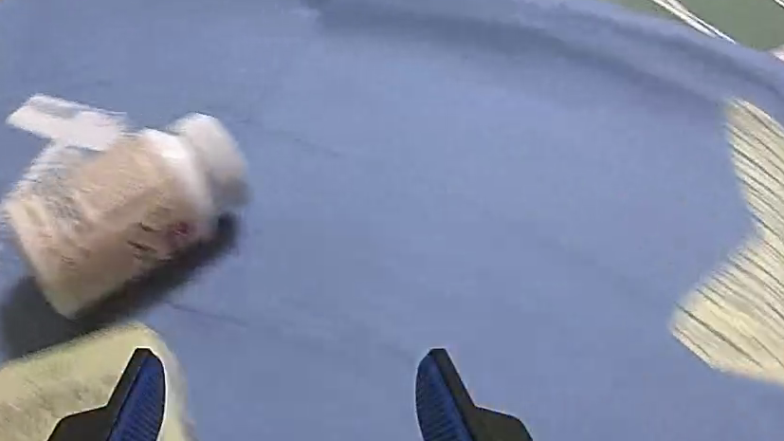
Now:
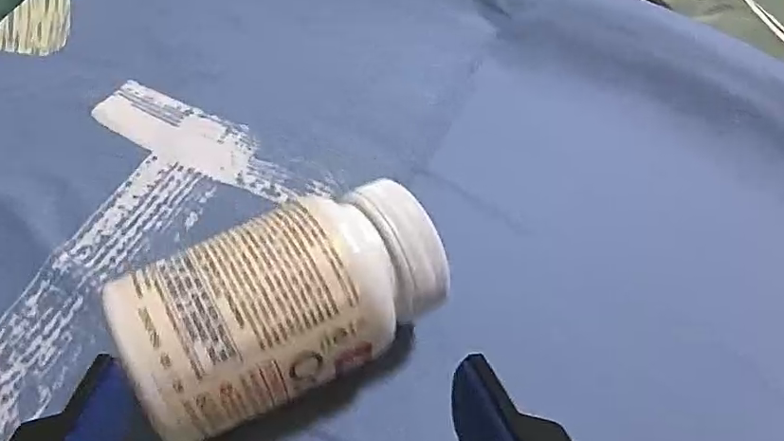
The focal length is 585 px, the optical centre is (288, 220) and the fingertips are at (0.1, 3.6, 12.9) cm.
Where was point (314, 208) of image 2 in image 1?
[143, 138]
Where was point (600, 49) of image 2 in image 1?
[397, 14]
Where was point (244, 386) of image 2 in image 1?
[104, 260]
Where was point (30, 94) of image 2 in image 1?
out of view
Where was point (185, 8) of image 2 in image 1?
[76, 35]
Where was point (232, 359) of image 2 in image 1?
[88, 234]
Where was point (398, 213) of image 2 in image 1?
[209, 138]
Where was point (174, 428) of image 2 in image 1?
[63, 301]
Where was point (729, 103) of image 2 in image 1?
[524, 35]
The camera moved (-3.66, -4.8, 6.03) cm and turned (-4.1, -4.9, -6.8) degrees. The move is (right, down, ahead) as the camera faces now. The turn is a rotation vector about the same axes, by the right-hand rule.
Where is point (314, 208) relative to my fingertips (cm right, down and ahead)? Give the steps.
Match in image 1: (143, 138)
Lens distortion: small
Corrected for the turn = (143, 138) rotated by (4.1, 4.9, 6.8) degrees = (207, 83)
Shift in y = 83 - 208 = -125 px
Pixels from centre = 83 - 220 = -137 px
Depth = (focal length * move down - pixels from centre * move ahead) / shift = (585 * (-4.8) - (-137) * 6.03) / (-125) = (-2808 - (-826.11)) / (-125) = -1981.89 / (-125) = 15.9 cm
Right of the camera = (x - centre x) * depth / focal length = (314 - 288) * 15.9 / 585 = 0.7 cm
Down from the camera = (y - centre y) * depth / focal length = (208 - 220) * 15.9 / 585 = -0.3 cm
From the fingertips = (right, down, depth) - fingertips = (0.7, -0.3, 15.9) - (0.1, 3.6, 12.9) = (0.6, -3.9, 3.0) cm
Between the fingers? no
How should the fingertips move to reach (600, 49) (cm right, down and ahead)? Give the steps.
Match in image 1: (397, 14)
Lens distortion: too large to triangulate
Estimated depth ≈ 22.8 cm
Right of the camera ≈ 14.1 cm
Down from the camera ≈ -7.7 cm
From the fingertips = (right, down, depth) - fingertips = (14.1, -7.7, 22.8) - (0.1, 3.6, 12.9) = (14.0, -11.3, 9.9) cm
Between the fingers? no
